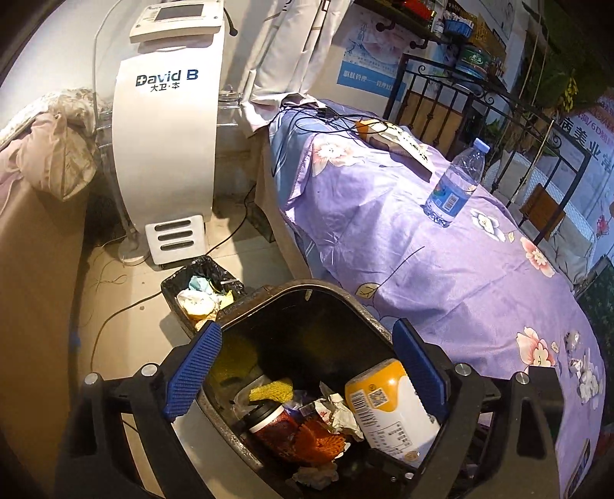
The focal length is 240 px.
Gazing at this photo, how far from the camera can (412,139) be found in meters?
0.606

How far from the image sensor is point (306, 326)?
1.086 ft

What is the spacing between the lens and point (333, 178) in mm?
473

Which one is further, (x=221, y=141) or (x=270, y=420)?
(x=221, y=141)

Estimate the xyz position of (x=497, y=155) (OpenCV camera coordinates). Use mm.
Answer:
(1578, -857, 1358)

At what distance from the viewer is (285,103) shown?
2.407 feet

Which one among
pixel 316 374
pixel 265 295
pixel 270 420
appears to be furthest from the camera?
pixel 316 374

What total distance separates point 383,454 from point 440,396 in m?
0.133

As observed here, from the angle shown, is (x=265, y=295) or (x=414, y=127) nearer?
(x=265, y=295)

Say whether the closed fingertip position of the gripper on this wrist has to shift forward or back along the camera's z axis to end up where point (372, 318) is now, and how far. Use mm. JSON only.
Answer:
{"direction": "forward", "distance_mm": 139}

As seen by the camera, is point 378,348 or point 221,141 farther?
point 221,141

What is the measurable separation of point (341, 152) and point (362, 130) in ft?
0.527

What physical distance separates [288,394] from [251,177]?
1142 millimetres

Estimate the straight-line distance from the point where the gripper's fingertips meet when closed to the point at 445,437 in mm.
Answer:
98

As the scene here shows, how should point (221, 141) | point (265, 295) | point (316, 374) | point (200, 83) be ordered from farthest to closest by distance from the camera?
point (221, 141) > point (200, 83) > point (316, 374) > point (265, 295)

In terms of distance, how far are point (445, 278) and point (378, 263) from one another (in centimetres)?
10.7

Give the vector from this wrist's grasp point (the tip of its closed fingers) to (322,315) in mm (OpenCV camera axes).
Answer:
(18, 41, 177)

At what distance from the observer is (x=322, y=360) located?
355mm

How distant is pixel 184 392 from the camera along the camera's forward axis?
6.9 cm

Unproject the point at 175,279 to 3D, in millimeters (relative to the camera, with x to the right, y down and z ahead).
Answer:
(-389, 63, 615)

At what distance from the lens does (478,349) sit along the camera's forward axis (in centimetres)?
22.7

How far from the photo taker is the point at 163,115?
0.508 metres

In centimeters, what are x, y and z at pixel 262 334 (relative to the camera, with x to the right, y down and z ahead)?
(-6.0, 10.0, 29.8)

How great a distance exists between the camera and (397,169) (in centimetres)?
53.8

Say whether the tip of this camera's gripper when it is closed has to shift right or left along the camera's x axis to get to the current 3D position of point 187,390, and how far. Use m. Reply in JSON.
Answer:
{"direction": "left", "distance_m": 0.045}

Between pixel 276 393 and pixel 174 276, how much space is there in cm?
44.9

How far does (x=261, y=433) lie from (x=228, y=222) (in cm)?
106.3
